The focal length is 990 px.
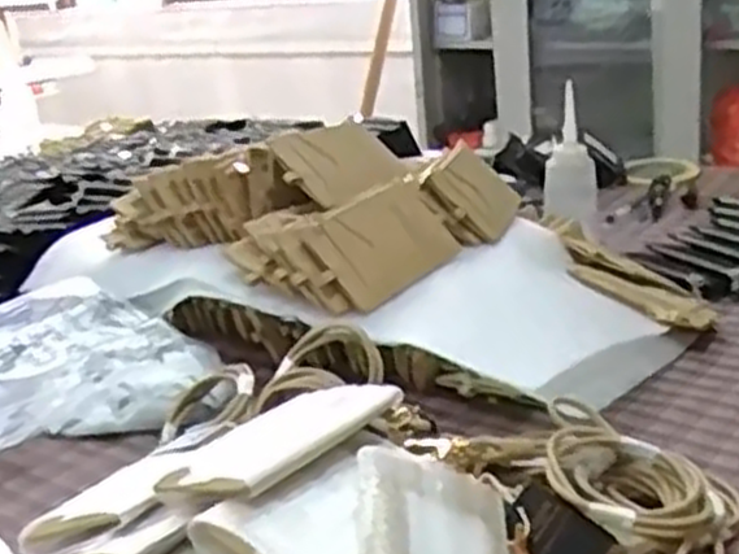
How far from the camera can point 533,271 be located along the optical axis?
0.74 m

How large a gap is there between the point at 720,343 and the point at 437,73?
5.655 feet

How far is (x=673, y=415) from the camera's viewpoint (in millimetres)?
642

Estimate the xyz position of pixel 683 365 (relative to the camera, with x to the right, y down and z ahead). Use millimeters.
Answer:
(226, 64, 714)

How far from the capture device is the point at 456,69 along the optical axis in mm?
2383

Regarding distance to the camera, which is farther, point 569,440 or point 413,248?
point 413,248

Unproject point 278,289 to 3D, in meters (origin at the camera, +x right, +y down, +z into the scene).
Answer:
(-0.063, 0.009, 0.680)

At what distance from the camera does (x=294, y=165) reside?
2.312 feet

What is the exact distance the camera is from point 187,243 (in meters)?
0.79

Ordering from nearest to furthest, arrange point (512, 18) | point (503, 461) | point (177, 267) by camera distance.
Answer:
point (503, 461) → point (177, 267) → point (512, 18)

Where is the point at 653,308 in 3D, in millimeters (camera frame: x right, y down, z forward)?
(213, 23, 741)

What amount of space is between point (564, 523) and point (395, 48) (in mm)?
2153

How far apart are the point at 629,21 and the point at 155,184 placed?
65.18 inches

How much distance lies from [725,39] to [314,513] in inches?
69.97

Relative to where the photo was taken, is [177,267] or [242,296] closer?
[242,296]

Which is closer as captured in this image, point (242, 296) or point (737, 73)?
point (242, 296)

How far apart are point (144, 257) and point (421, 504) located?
0.45 m

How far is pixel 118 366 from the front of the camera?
0.70 meters

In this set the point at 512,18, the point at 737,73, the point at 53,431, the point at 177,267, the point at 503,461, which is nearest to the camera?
the point at 503,461

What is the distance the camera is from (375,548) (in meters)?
0.42

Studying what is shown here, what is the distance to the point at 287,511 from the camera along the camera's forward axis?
447 mm

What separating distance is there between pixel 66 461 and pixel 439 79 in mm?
1883

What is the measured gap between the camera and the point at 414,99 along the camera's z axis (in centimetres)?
247.1
